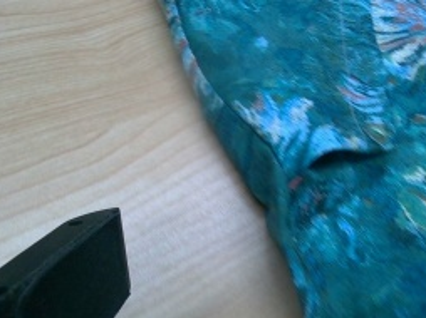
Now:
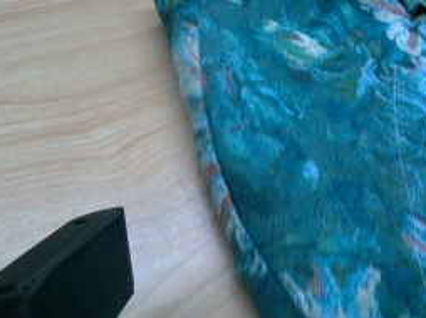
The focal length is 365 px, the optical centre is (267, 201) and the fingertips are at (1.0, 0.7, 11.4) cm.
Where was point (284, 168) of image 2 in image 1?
[239, 40]
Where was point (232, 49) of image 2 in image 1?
out of view
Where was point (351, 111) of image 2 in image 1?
[301, 9]
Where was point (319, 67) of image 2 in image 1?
out of view
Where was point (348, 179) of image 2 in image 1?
[291, 47]
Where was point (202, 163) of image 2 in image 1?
[174, 42]
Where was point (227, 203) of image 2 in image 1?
[193, 65]
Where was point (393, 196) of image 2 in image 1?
[332, 63]
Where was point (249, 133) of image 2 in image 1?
[210, 17]
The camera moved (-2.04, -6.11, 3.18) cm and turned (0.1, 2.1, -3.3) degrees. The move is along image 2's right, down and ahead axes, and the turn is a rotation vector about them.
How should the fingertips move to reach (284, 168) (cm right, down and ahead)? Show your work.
Same point in image 1: (239, 40)
Lens distortion: small
Corrected for the turn = (239, 40) rotated by (-0.1, -2.1, 3.3) degrees = (235, 39)
Shift in y = 39 - 168 = -129 px
Pixels from centre = 39 - 201 = -162 px
Depth = (focal length · move down - pixels from centre · move ahead) / shift = (365 · (-6.11) - (-162) · 3.18) / (-129) = (-2230.15 - (-515.16)) / (-129) = -1714.99 / (-129) = 13.3 cm
Right of the camera = (x - centre x) · depth / focal length = (284 - 267) · 13.3 / 365 = 0.6 cm
Down from the camera = (y - centre y) · depth / focal length = (168 - 201) · 13.3 / 365 = -1.2 cm
Offset = (right, down, depth) - fingertips = (0.6, -1.2, 13.3) - (1.0, 0.7, 11.4) = (-0.4, -1.9, 1.9) cm
Is that point where the fingertips would close? no
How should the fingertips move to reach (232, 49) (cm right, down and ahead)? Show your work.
Same point in image 1: out of view, so can't triangulate
Estimated depth ≈ 14.8 cm
Right of the camera = (x - centre x) · depth / focal length = (232 - 267) · 14.8 / 365 = -1.4 cm
Down from the camera = (y - centre y) · depth / focal length = (49 - 201) · 14.8 / 365 = -6.2 cm
Offset = (right, down, depth) - fingertips = (-1.4, -6.2, 14.8) - (1.0, 0.7, 11.4) = (-2.4, -6.9, 3.4) cm
Is that point where the fingertips would close? no
